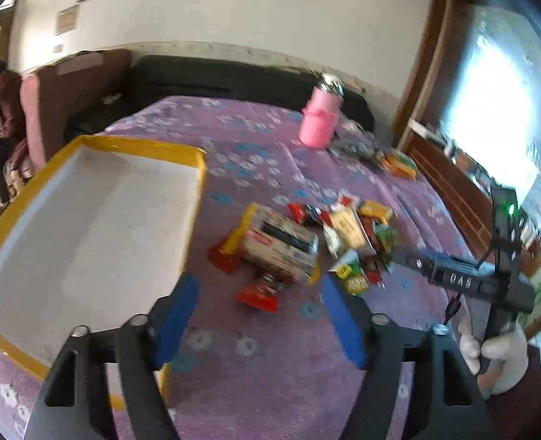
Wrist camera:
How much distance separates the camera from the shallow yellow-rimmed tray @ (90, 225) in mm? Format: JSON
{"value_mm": 189}
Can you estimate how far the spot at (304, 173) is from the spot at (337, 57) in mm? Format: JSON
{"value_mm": 1591}
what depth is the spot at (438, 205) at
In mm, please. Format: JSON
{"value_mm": 455}
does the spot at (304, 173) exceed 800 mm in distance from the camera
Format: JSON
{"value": false}
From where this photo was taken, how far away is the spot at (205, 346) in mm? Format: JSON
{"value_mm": 154}
